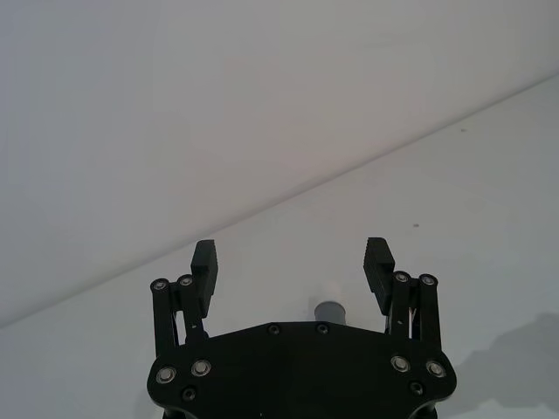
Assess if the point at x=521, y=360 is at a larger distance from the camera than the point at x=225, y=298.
no
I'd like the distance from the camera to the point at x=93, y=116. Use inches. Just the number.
13.5
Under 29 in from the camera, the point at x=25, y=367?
yes
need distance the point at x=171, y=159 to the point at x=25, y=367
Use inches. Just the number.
10.3
